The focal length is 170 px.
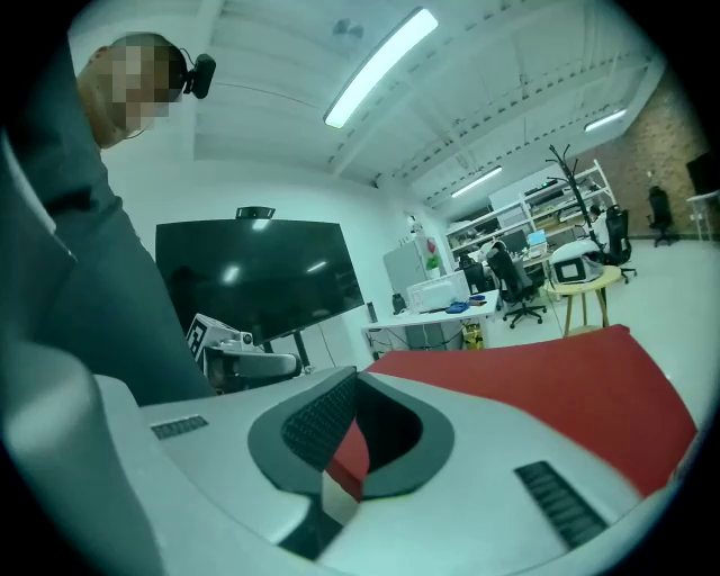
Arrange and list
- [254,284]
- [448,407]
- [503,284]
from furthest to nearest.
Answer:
1. [503,284]
2. [254,284]
3. [448,407]

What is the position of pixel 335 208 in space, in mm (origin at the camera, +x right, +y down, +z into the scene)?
(-256, -944, 1941)

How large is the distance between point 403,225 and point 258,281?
224.1 cm

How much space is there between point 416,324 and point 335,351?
0.77 m

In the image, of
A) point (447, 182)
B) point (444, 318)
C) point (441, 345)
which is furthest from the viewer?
point (447, 182)

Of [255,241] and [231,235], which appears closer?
[231,235]

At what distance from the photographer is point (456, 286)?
1.17 metres

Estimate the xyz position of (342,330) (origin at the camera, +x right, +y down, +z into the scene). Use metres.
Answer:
(-0.140, 0.422, 1.612)

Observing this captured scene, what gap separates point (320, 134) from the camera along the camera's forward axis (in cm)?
152.2

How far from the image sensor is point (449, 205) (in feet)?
13.57

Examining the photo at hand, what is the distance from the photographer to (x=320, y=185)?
73.90 inches

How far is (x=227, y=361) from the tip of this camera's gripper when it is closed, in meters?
0.19

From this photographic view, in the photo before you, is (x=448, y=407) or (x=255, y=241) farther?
(x=255, y=241)

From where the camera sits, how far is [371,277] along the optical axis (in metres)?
2.02

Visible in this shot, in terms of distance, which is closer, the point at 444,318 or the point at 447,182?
the point at 444,318

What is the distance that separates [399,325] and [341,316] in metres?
0.58

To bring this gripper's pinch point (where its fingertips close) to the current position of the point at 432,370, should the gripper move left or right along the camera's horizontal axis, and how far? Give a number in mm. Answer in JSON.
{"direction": "right", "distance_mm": 296}

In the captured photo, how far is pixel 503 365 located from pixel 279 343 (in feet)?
4.43

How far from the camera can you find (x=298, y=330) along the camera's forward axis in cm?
94.6

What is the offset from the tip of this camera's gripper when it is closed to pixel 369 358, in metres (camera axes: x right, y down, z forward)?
(0.141, 0.713, 1.626)

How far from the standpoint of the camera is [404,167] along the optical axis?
249.5 cm

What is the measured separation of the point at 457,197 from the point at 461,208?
0.52m

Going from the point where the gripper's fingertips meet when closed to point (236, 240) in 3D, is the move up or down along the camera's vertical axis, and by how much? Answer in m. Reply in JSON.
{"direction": "up", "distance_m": 0.307}

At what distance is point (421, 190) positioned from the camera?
346.6 cm

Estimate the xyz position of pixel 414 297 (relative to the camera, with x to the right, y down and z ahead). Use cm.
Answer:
(50.6, 9.6, 144.9)

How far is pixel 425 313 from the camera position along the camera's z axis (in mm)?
1400

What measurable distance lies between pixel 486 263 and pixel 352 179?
2749mm
